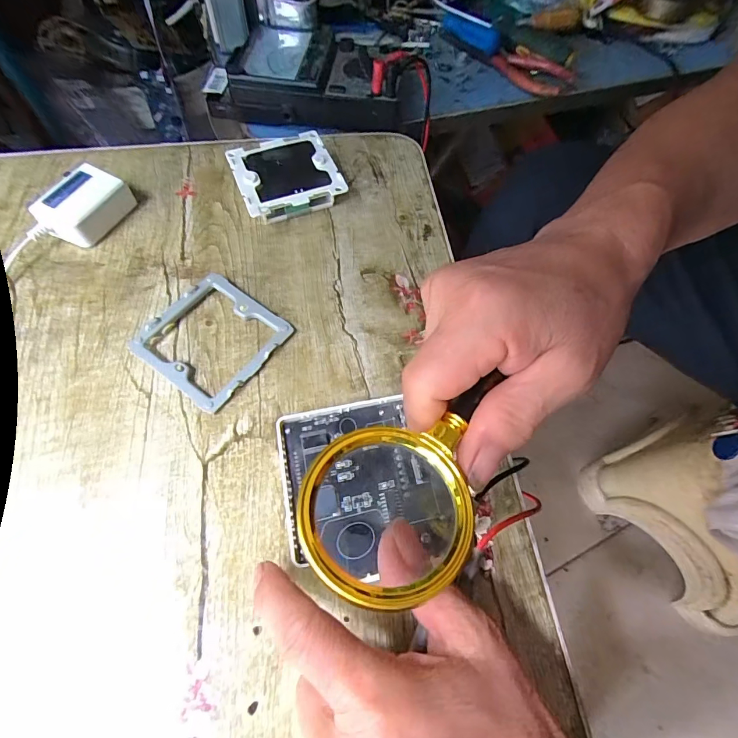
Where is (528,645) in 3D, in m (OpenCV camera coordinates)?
(0.084, 0.146, 0.213)

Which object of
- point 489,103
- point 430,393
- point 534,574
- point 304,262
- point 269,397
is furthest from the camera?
point 489,103

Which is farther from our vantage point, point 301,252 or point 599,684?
point 599,684

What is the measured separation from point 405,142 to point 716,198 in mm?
265

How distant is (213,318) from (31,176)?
24.3cm

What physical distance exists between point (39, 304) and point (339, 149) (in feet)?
0.957

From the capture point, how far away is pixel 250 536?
233mm

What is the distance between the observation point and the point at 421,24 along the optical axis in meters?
0.528

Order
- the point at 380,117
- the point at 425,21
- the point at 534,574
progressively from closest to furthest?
the point at 534,574
the point at 380,117
the point at 425,21

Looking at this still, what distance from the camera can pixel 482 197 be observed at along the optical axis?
2.816 ft

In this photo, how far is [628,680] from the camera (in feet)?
1.961

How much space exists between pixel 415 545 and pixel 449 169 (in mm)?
781

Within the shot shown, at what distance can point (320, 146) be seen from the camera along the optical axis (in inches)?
13.85

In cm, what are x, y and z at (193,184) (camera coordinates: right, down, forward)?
(-16.0, -16.8, 36.6)

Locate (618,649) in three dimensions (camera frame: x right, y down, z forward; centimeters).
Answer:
(38.3, 43.0, 61.5)

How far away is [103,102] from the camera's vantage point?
601 millimetres

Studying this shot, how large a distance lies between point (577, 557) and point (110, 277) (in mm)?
758

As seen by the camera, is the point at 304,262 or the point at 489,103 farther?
the point at 489,103

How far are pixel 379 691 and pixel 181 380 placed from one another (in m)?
0.211

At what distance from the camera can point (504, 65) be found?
499 mm

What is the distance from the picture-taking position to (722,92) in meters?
0.269

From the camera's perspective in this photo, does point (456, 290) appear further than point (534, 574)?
No

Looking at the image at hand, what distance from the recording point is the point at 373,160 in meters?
0.385
